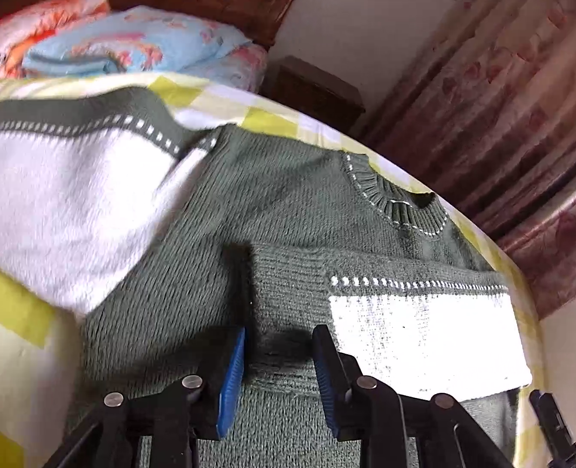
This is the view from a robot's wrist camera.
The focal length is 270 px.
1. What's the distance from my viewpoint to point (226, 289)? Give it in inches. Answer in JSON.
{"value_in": 4.9}
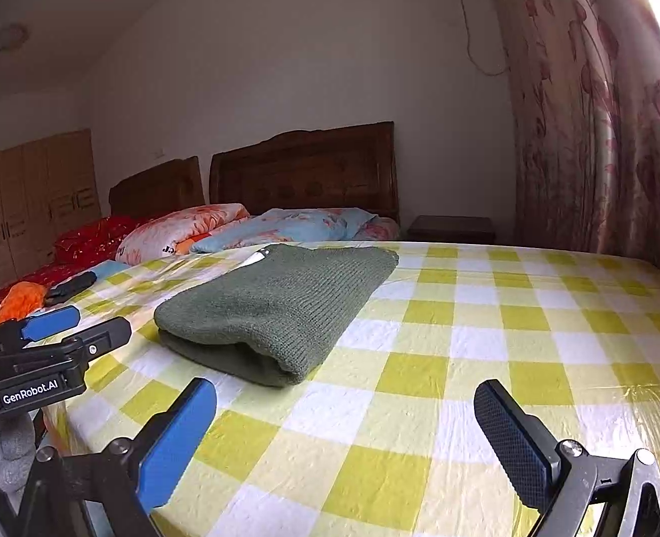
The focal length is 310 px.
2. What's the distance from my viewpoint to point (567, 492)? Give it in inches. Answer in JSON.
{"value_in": 1.6}
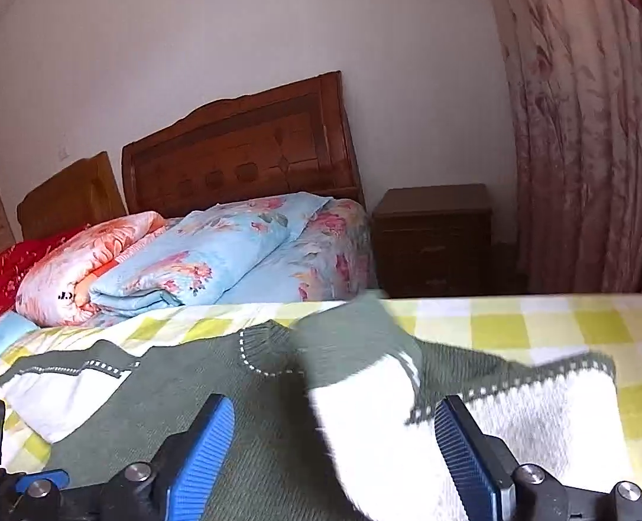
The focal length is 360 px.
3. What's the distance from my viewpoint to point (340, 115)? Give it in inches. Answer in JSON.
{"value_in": 61.1}
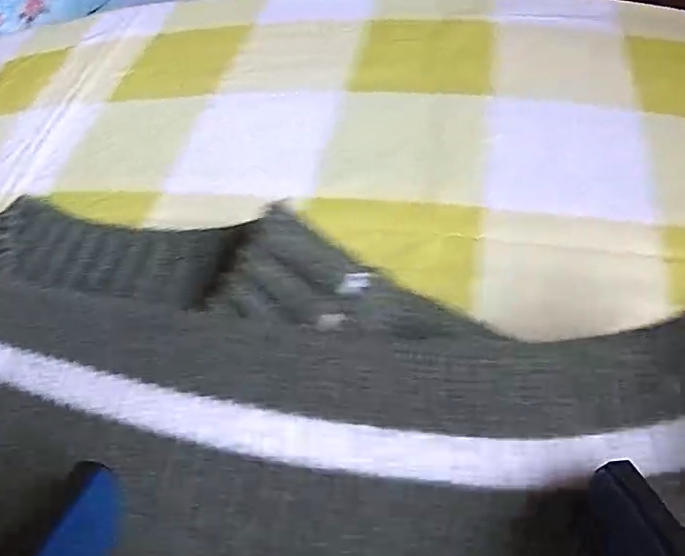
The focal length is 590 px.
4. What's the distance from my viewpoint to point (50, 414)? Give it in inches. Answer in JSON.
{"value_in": 5.4}
